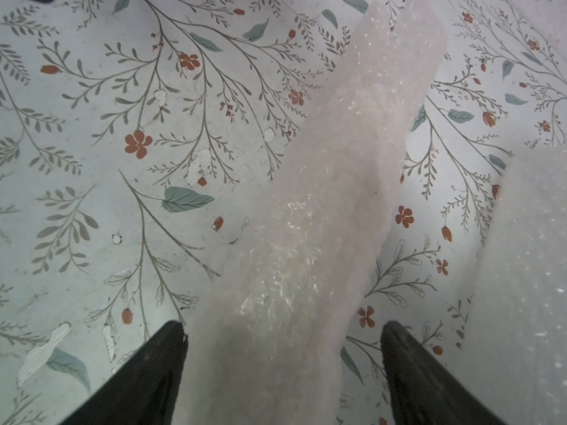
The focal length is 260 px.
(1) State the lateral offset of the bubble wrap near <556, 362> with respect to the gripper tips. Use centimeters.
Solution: About 14 centimeters right.
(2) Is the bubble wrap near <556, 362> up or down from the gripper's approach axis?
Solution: Move down.
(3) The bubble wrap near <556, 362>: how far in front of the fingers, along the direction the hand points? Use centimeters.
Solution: About 2 centimeters, forward only.
